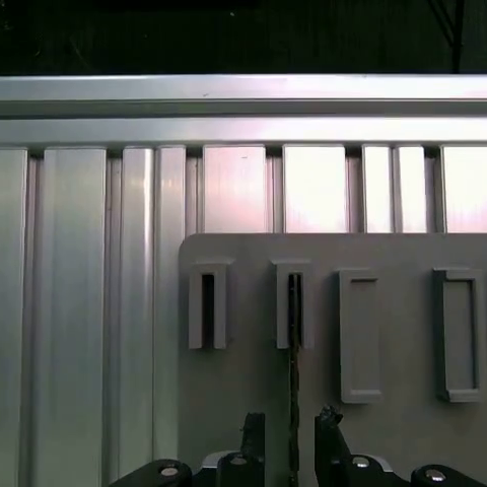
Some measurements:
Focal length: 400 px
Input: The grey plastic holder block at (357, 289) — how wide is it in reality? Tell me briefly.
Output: Close to 0.7 inches.
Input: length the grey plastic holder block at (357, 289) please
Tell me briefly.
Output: About 2.3 inches, I think.
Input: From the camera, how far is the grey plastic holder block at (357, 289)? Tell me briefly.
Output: Depth: 7.1 inches.
